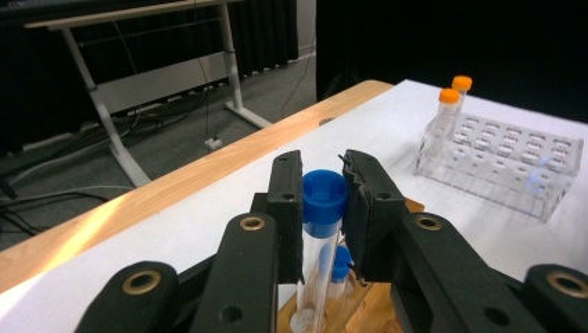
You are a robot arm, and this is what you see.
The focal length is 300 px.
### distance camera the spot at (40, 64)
1602 mm

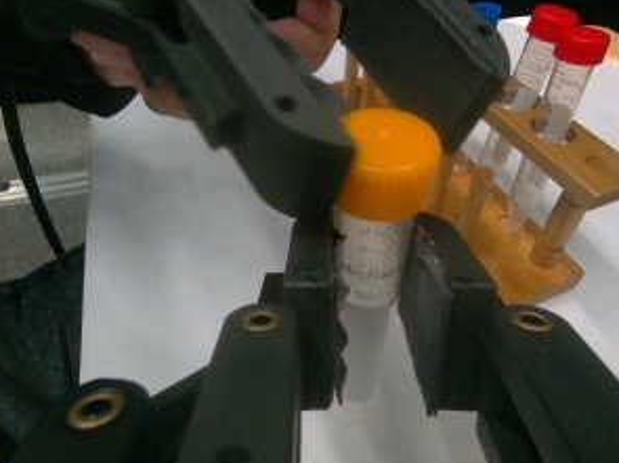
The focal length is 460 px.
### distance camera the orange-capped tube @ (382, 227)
73 mm

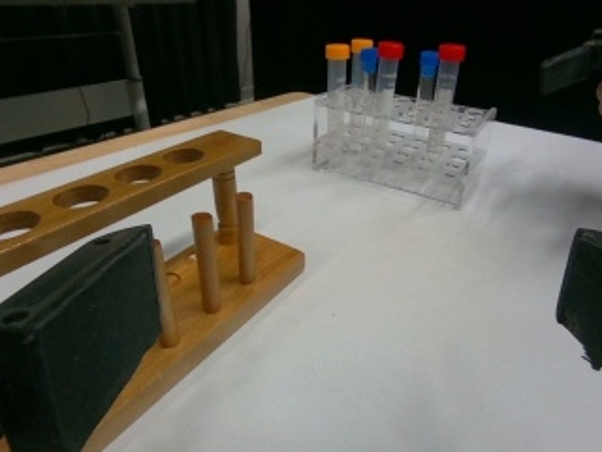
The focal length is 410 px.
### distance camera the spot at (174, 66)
2337 mm

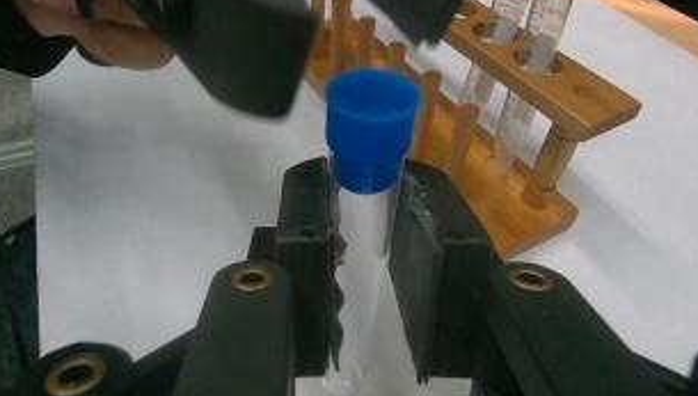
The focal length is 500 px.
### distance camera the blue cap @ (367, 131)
69 mm

